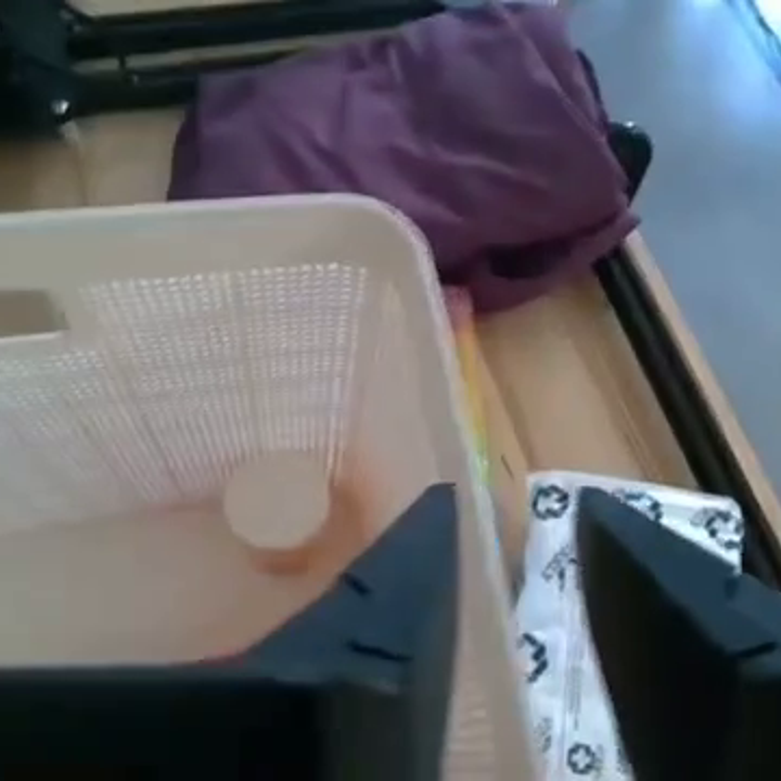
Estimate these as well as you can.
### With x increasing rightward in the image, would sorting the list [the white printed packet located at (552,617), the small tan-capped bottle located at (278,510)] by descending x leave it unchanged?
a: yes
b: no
a

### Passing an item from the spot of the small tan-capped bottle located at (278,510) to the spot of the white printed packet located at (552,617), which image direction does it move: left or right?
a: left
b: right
b

